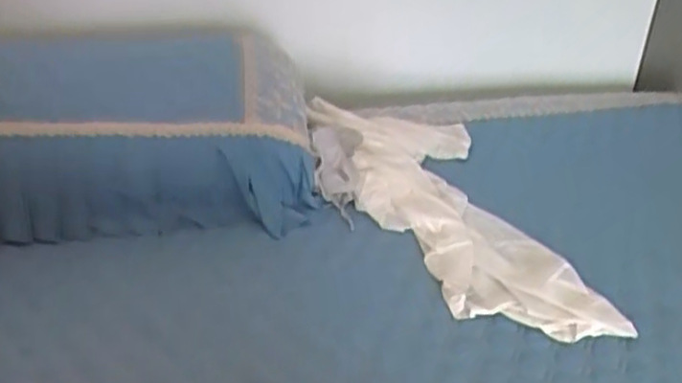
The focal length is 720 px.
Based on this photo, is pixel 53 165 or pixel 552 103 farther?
pixel 552 103

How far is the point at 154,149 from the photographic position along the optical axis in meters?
1.01

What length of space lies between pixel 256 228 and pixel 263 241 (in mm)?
34

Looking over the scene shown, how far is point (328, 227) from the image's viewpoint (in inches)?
42.22

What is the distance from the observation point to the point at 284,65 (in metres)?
1.05

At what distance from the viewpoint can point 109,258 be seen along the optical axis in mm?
1025

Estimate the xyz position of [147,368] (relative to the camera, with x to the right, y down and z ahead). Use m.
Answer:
(-0.229, 0.210, 0.854)

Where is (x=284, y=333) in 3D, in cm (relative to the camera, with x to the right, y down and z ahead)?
(-6.9, 17.3, 87.5)

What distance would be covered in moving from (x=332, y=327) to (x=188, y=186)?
29.8 centimetres

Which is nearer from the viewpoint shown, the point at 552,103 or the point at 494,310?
the point at 494,310

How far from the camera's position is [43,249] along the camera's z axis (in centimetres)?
104.1

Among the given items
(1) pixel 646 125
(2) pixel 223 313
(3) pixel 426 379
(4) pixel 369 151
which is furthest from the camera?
(1) pixel 646 125

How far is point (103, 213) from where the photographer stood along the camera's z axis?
1036mm

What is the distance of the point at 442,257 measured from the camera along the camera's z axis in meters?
1.01

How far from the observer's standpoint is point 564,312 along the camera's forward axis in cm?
91.8

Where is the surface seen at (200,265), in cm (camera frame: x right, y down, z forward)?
(-19.6, 10.4, 100.5)

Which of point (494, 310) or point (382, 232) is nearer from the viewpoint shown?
point (494, 310)

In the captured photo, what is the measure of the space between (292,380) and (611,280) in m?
0.48

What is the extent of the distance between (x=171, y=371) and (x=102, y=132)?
0.36 meters

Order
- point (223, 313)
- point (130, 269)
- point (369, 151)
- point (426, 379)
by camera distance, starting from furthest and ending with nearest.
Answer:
point (369, 151)
point (130, 269)
point (223, 313)
point (426, 379)

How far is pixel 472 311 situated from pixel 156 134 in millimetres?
500

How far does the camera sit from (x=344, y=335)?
870mm

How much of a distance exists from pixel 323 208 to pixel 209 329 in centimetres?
28.4
